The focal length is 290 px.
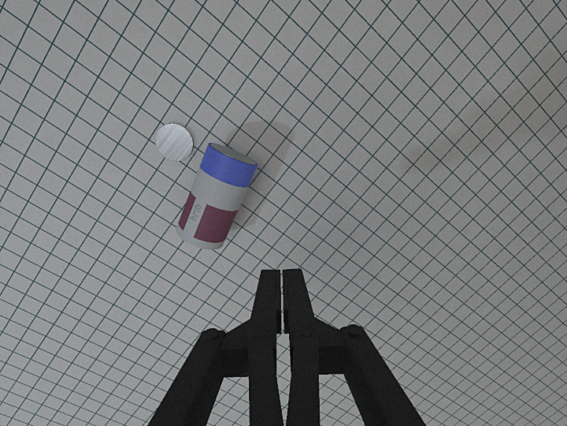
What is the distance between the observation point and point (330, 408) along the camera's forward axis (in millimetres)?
286

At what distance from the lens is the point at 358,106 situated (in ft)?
0.642

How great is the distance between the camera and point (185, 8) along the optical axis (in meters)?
0.170

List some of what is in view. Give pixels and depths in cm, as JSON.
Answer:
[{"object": "coin", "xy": [174, 142], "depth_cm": 19.2}, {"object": "battery", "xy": [215, 196], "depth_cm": 17.4}]

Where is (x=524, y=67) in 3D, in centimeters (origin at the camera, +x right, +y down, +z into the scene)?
(16.1, -9.7, 19.6)

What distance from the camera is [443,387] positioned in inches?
11.39

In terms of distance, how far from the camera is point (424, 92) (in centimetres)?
19.6

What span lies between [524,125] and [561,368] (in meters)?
0.257

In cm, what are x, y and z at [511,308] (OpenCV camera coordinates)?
(20.5, 8.5, 26.3)

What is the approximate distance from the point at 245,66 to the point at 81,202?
0.473ft

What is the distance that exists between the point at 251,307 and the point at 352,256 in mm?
92

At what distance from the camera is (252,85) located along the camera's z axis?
0.611 ft

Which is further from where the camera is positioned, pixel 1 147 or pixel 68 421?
pixel 68 421

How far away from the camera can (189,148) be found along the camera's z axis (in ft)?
0.636

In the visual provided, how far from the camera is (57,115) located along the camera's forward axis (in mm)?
183

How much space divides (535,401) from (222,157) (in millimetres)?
402

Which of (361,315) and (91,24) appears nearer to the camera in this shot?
(91,24)
